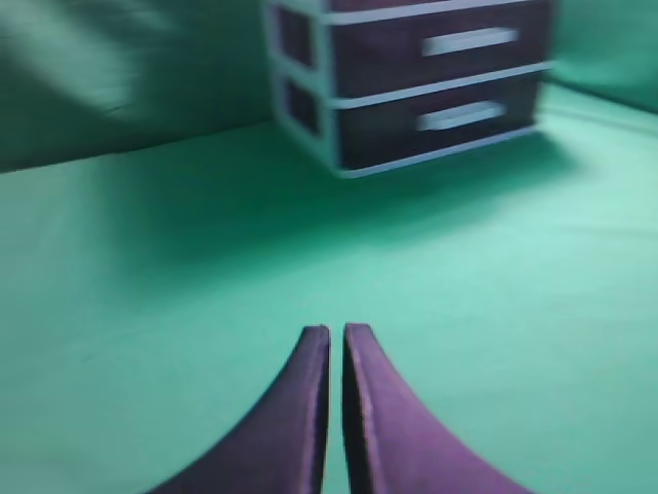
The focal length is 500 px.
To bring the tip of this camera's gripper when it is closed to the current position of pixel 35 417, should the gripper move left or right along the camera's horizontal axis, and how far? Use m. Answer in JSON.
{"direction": "left", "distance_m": 0.203}

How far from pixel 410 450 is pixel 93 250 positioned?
51.1 cm

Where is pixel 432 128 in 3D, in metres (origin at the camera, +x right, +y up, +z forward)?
(0.134, 0.132, 0.656)

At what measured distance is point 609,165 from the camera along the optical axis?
645 mm

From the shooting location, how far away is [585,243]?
50.3 cm

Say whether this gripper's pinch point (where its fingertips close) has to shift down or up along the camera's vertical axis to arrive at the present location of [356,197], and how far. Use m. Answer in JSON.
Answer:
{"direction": "up", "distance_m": 0.071}

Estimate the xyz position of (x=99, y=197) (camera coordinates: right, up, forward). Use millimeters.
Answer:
(-275, 39, 609)

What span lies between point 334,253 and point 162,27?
39.9 centimetres

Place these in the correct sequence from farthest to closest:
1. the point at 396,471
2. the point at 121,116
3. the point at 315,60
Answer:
the point at 121,116, the point at 315,60, the point at 396,471

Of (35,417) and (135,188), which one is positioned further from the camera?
(135,188)

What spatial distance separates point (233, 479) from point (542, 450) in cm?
31.4

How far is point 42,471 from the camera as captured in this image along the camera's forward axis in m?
0.32

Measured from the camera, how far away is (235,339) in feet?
1.34

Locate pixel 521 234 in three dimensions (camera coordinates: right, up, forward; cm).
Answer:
(19.8, -0.4, 52.2)

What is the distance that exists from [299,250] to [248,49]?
1.205ft

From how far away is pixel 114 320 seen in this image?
430 millimetres

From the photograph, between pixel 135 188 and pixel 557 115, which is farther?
pixel 557 115

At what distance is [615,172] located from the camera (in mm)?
628

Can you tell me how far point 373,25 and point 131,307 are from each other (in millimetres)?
383

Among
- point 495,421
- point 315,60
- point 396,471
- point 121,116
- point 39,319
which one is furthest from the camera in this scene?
point 121,116

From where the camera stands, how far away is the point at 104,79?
664 millimetres

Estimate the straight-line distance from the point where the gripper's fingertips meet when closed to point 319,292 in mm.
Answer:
336

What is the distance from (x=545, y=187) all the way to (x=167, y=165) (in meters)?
0.48

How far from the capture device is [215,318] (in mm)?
431

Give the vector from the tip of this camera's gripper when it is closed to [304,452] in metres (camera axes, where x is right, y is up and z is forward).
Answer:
(-0.006, 0.002, -0.052)

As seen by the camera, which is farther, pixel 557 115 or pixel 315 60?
pixel 557 115

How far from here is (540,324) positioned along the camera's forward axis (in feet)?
1.35
